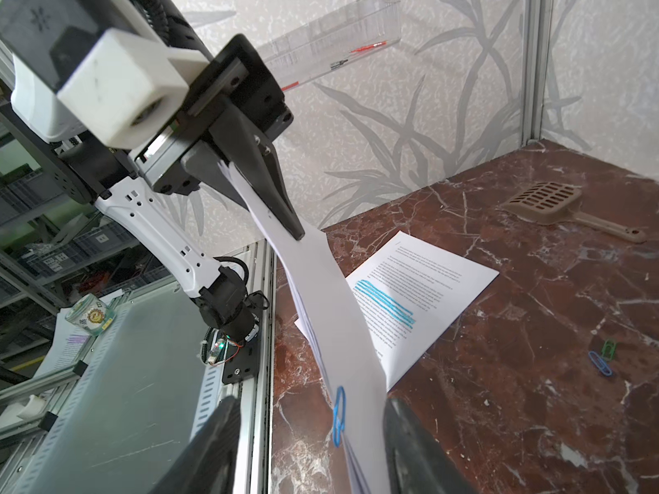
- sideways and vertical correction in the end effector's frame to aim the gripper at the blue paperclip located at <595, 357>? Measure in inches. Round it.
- 13 in right, 6 in down
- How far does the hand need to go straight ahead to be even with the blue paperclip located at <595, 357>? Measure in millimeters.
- 179 mm
